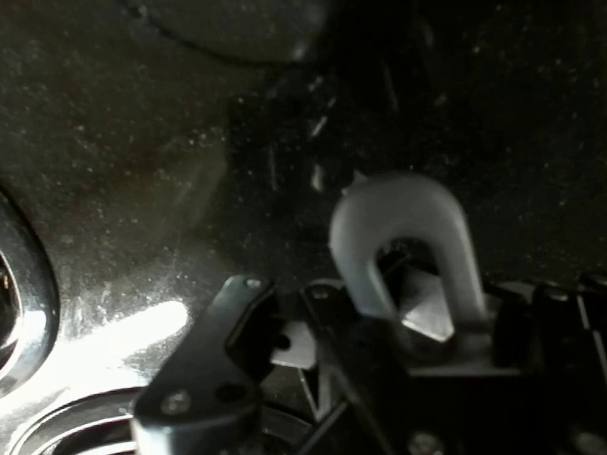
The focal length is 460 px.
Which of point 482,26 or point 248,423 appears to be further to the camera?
point 482,26

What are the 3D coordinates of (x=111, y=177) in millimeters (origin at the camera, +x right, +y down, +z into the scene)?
(-72, -19, 176)

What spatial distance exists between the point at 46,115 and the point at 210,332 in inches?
4.30

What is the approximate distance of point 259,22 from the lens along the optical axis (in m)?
0.15

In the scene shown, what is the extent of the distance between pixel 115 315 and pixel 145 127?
94 millimetres

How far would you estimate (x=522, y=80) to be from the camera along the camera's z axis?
0.15 meters

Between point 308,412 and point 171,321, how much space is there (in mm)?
117

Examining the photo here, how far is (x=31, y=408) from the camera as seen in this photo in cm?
25.1

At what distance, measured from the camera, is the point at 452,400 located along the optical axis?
0.270 feet

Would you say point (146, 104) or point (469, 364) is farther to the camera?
point (146, 104)

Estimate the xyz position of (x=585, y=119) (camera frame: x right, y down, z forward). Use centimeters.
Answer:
(9.6, -3.7, 15.6)

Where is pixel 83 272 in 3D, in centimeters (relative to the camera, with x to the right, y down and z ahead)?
(-9.4, 1.9, 20.1)

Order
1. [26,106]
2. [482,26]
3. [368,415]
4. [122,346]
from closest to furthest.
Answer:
[368,415]
[482,26]
[26,106]
[122,346]

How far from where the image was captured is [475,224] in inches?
7.04

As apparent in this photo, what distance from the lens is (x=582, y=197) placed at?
17.1 centimetres

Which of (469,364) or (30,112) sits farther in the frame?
(30,112)

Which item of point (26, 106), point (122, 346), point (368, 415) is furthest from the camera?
point (122, 346)

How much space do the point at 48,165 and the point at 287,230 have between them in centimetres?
9.2

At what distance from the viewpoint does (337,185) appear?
0.17 meters

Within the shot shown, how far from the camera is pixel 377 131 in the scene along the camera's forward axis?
0.16 meters

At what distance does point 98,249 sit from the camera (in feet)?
0.64

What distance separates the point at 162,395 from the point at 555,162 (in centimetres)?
15.0

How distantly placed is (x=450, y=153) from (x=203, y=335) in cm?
10.8
